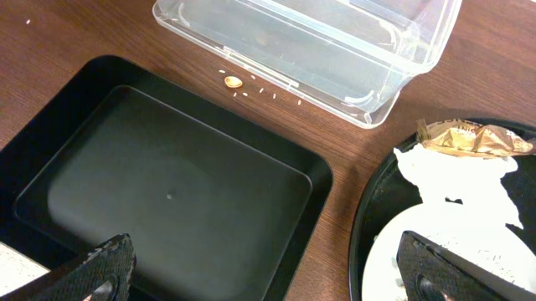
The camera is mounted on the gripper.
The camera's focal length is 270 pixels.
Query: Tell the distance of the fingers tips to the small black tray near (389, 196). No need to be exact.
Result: 23 centimeters
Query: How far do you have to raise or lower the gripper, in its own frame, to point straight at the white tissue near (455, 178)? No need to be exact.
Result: Down by 7 centimeters
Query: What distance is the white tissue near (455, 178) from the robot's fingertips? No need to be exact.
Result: 26 centimeters
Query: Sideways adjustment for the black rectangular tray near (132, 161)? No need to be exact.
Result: Left by 14 centimeters
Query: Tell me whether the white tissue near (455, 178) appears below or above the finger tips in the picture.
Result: Above
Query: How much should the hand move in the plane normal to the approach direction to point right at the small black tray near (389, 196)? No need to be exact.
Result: Right by 13 centimeters, down by 10 centimeters
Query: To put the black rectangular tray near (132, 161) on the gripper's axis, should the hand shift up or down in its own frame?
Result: Down
